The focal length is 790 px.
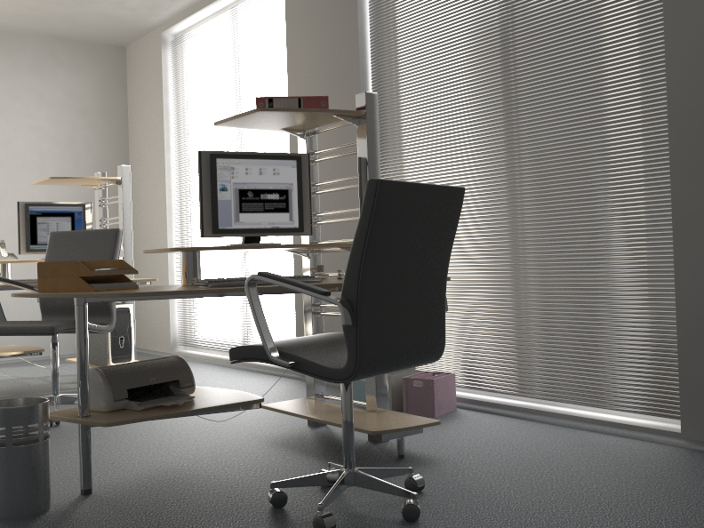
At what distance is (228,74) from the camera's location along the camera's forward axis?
6.30 m

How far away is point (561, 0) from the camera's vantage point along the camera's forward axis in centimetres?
378

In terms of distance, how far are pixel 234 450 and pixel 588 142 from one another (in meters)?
2.14

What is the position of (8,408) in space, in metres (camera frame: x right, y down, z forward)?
(-1.13, 0.48, 2.58)

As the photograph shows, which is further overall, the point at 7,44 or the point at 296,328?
the point at 7,44

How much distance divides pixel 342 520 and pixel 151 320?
5.24 meters

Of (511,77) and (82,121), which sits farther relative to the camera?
(82,121)

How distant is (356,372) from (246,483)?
2.96ft

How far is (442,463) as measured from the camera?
10.3ft

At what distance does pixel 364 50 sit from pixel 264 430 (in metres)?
2.44

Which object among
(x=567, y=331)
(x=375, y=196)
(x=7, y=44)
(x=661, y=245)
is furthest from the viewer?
(x=7, y=44)

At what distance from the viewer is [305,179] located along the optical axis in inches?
141

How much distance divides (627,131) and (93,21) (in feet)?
16.6

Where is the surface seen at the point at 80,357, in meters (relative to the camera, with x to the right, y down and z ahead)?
(-0.98, 0.34, 2.83)

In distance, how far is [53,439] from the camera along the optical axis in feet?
12.4

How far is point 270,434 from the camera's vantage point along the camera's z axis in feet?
12.3

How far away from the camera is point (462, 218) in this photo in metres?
4.33

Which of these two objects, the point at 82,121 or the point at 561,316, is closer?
the point at 561,316

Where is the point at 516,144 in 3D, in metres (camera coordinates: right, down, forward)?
(0.84, -0.61, 4.02)

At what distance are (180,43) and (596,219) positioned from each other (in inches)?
178

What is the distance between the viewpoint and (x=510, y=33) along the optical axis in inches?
159

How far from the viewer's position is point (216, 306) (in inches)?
257

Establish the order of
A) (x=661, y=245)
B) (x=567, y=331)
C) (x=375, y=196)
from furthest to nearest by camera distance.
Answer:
(x=567, y=331) → (x=661, y=245) → (x=375, y=196)
